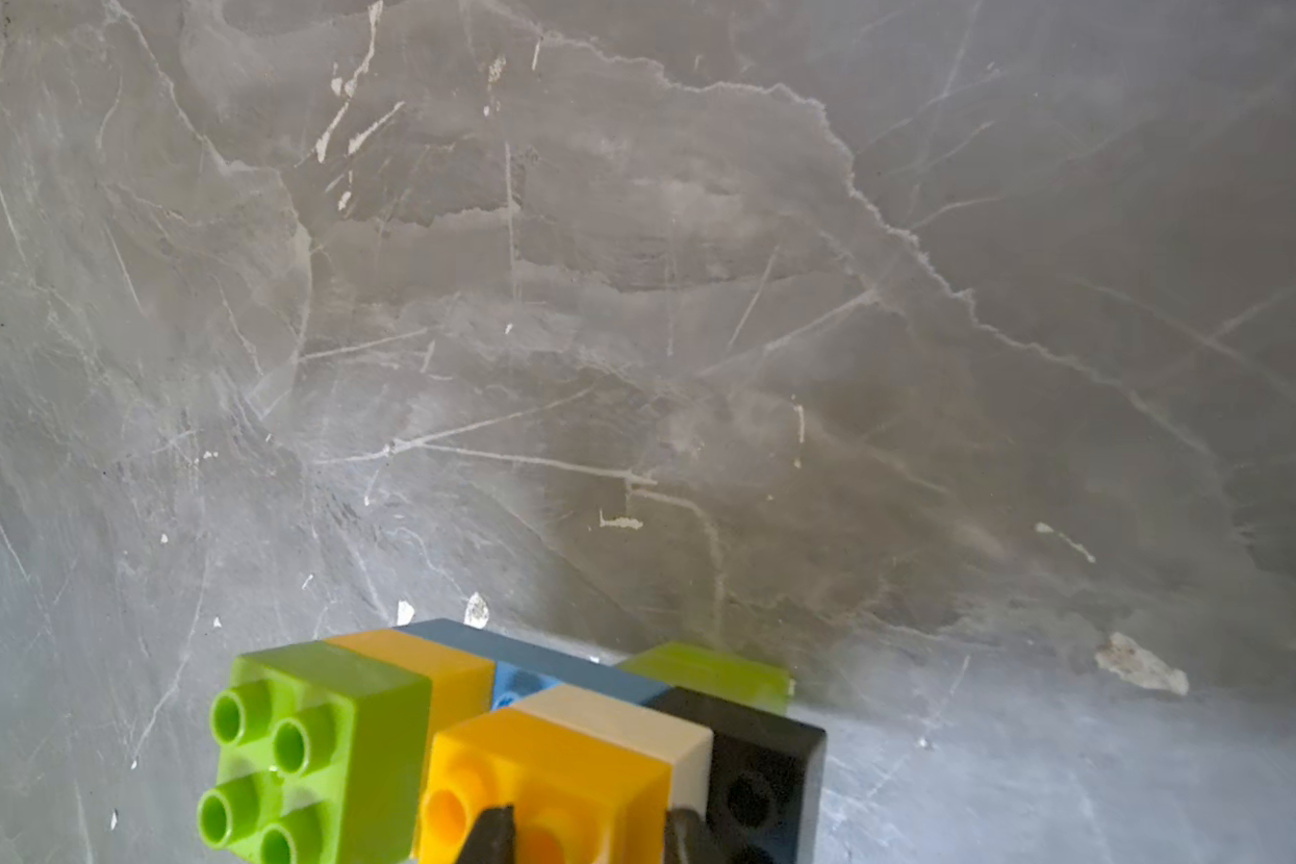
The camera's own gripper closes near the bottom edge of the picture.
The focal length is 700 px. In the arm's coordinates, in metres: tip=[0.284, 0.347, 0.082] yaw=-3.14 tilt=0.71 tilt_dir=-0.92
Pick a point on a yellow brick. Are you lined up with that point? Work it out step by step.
Yellow brick: at (577, 773)
Spot straight below the gripper: (586, 845)
Error right in the image ≈ 0.001 m
Error up in the image ≈ 0.011 m
Image right, in the arm's axes = (cos(yaw), sin(yaw)) = (cos(-3.14), sin(-3.14)) = (-1.000, -0.002)
Image up, in the arm's axes = (-sin(yaw), cos(yaw)) = (0.002, -1.000)
Move = error right * image right + error up * image up = 0.001 * (-1.000, -0.002) + 0.011 * (0.002, -1.000) = (-0.001, -0.011) m
Goal = tip + move = (0.284, 0.347) + (-0.001, -0.011) = (0.283, 0.336) m
Length of the move = sqrt((-0.001)^2 + (-0.011)^2) = 0.011 m
Lined up (within 0.02 m)? 0.011 < 0.02, so yes
